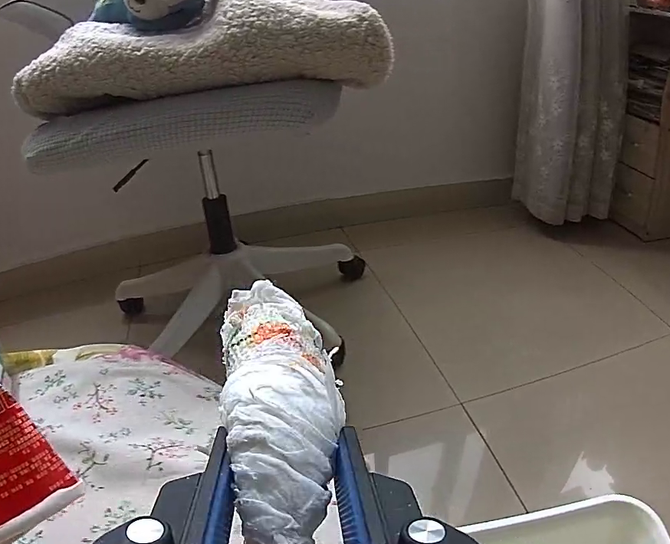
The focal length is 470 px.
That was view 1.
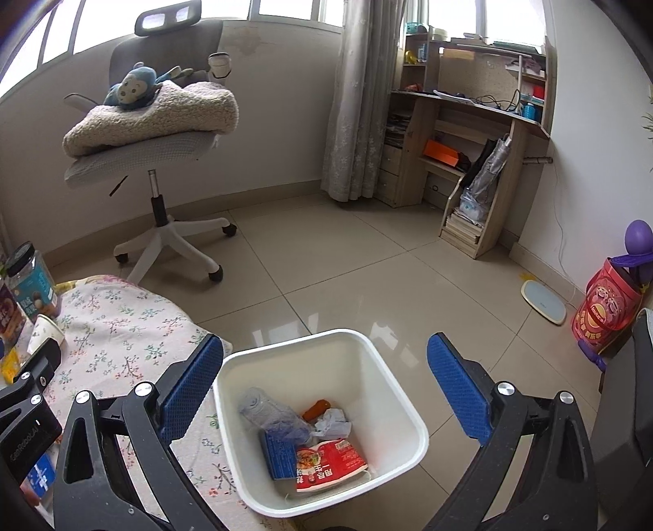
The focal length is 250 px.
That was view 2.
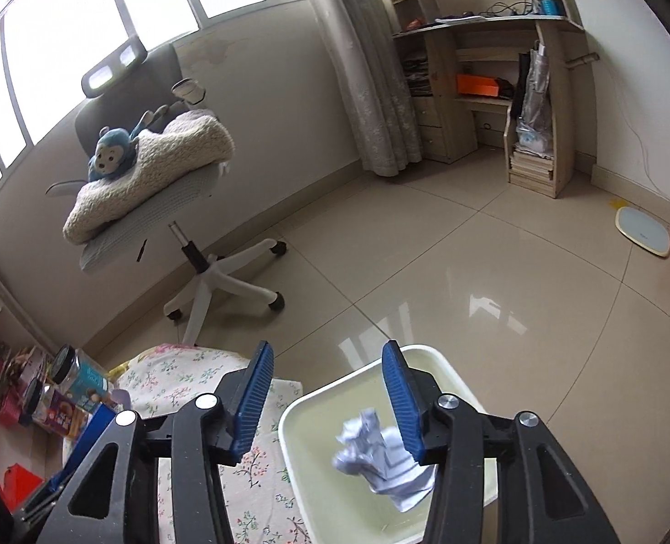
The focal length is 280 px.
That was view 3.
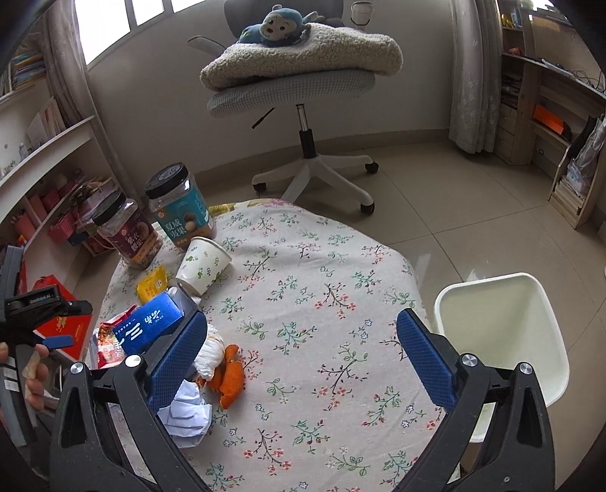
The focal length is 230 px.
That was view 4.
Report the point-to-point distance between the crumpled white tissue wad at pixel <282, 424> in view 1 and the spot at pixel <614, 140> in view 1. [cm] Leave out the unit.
145.0

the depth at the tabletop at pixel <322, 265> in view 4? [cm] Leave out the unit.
36.1

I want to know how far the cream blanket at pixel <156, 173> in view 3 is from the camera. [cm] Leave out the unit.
50.9

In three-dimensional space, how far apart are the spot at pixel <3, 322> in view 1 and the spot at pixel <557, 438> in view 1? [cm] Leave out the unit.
137.3

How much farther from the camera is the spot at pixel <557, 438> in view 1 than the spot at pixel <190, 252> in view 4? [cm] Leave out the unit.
32.1

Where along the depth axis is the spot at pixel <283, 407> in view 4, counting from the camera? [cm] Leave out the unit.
22.2

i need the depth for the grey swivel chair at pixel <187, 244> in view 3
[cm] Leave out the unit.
86.7

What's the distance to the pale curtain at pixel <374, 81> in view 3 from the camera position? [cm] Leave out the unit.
102.3

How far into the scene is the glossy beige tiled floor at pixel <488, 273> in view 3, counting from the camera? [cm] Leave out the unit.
72.2

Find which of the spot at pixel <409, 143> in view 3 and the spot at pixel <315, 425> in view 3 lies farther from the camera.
spot at pixel <409, 143> in view 3

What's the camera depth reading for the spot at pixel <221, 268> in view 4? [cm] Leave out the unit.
36.9

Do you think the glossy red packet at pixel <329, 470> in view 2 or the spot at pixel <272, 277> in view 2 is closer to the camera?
glossy red packet at pixel <329, 470> in view 2

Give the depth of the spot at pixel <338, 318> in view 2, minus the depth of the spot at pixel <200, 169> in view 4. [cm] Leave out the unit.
-48.6

